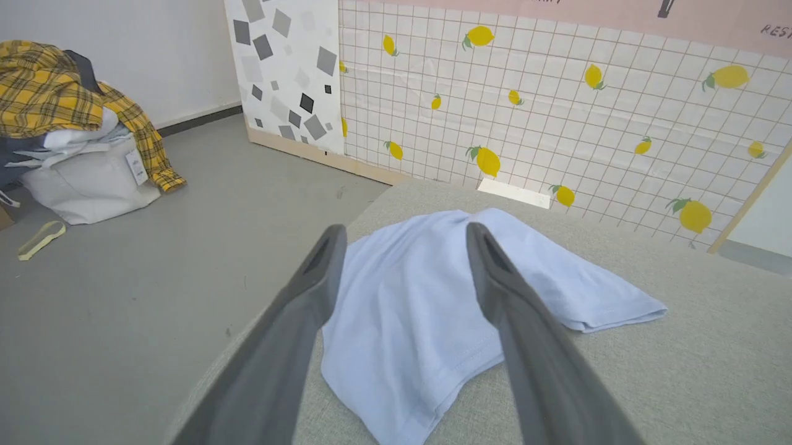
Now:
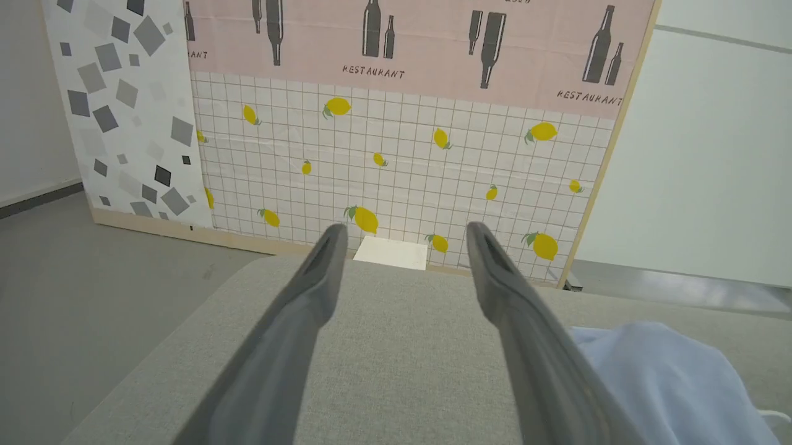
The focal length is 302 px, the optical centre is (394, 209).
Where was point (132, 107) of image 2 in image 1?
[285, 36]
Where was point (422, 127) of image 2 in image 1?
[573, 62]
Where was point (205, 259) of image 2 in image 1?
[335, 182]
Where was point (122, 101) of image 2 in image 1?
[277, 30]
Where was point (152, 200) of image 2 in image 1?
[296, 125]
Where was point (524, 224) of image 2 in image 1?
[675, 188]
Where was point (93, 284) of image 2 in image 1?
[253, 190]
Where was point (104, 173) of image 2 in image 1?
[259, 97]
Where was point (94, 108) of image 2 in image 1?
[254, 37]
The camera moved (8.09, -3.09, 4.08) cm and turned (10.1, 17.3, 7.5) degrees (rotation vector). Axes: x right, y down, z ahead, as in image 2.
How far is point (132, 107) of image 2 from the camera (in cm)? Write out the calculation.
In image 1: (285, 36)
Lens distortion: too large to triangulate
Depth ≈ 95.6 cm
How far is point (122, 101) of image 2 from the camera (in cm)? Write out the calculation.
In image 1: (277, 30)
Lens distortion: too large to triangulate
Depth ≈ 95.5 cm
